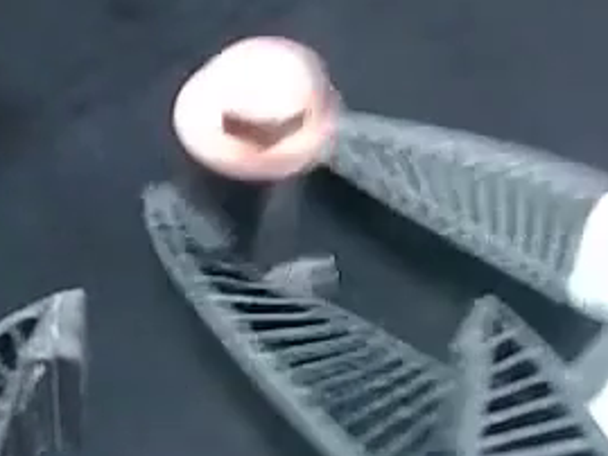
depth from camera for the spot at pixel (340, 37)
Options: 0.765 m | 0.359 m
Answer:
0.359 m
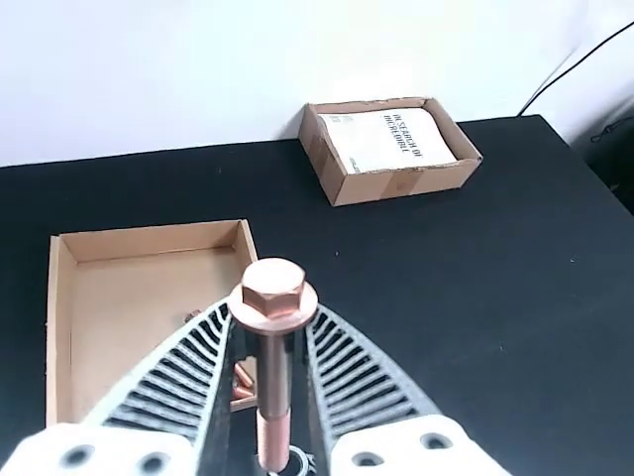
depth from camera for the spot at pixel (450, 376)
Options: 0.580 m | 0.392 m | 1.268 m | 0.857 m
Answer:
0.392 m
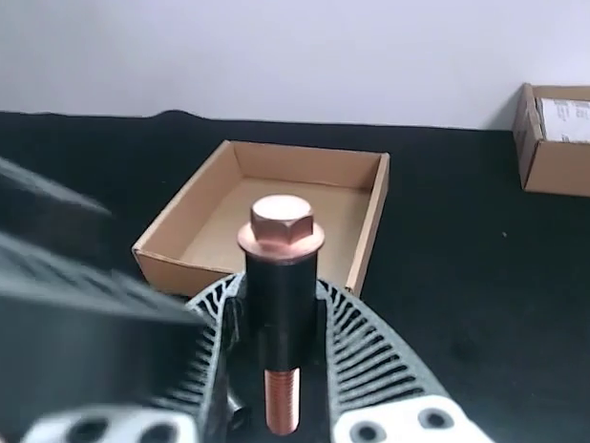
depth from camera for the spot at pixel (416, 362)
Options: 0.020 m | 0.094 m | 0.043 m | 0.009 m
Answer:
0.094 m
